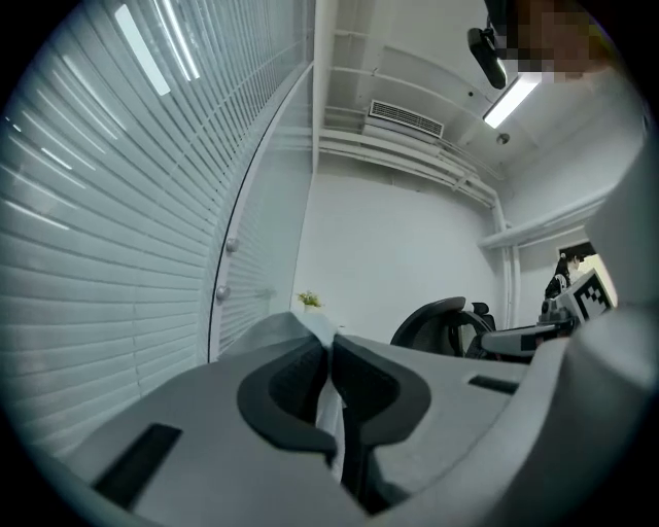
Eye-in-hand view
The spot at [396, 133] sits 1445 millimetres from the camera.
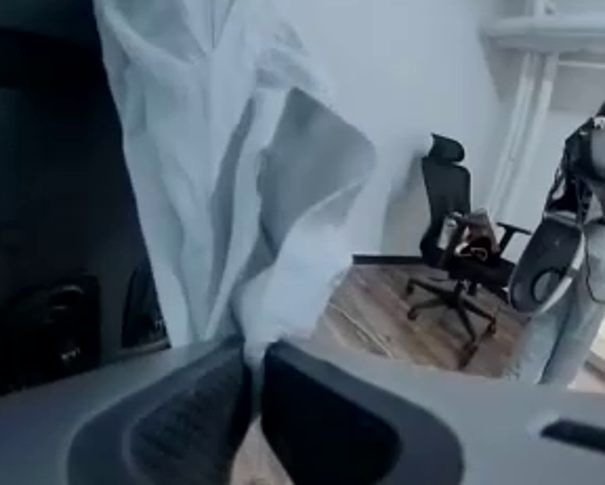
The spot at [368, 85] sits 1899 millimetres from the camera.
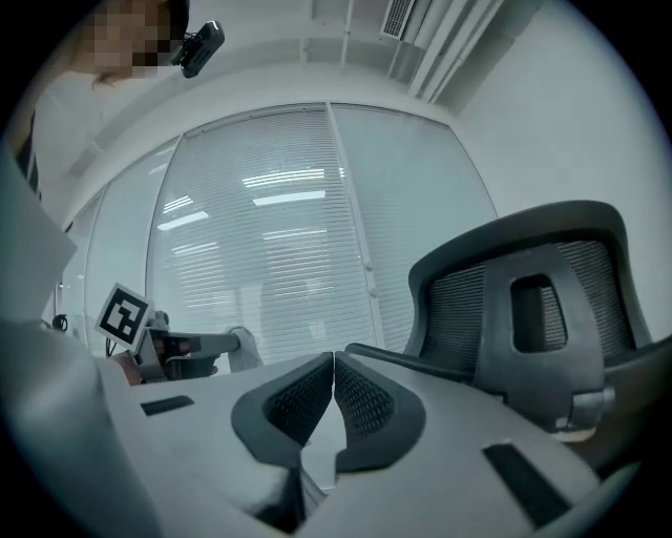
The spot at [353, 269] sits 639 millimetres from the camera.
